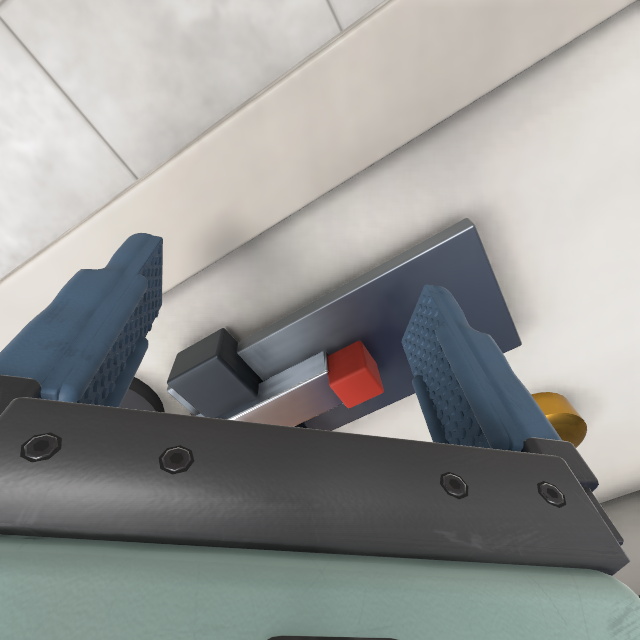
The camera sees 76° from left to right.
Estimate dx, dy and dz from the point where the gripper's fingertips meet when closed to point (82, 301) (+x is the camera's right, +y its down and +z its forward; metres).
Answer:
(-0.048, 0.005, -0.055)

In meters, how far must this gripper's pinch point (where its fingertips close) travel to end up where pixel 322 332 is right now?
0.10

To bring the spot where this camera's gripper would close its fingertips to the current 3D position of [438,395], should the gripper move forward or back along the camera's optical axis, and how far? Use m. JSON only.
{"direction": "back", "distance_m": 0.024}

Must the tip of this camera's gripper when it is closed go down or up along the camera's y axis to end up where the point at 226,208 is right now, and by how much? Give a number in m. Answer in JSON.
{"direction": "up", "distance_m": 0.043}

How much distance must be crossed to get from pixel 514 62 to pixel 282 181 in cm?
10.8

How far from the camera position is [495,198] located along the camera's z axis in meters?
0.23

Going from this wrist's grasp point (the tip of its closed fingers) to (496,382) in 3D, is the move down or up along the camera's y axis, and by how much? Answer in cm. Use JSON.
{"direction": "down", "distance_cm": 2.6}

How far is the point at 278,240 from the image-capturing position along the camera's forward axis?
23.6 centimetres

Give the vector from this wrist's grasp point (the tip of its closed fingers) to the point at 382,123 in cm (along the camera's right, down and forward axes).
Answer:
(3.7, -7.6, 2.4)

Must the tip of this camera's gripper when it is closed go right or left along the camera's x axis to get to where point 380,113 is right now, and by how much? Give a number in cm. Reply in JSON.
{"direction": "right", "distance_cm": 3.6}

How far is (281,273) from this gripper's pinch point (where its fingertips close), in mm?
98

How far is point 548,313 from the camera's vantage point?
277 mm

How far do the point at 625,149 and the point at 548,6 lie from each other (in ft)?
0.34

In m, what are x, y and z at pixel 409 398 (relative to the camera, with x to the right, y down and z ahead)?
(0.069, 0.061, 0.315)

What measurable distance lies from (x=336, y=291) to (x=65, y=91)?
102.2 cm

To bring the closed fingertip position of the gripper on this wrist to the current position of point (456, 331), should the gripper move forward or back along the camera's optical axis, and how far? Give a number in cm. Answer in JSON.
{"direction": "back", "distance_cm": 2.5}

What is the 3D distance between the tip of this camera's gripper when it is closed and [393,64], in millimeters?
103

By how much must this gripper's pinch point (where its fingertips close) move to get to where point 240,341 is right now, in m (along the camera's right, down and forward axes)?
(-0.042, 0.024, 0.114)

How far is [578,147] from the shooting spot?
21.7 centimetres

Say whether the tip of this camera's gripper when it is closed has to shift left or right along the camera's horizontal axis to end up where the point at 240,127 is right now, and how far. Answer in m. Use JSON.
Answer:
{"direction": "left", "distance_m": 0.024}
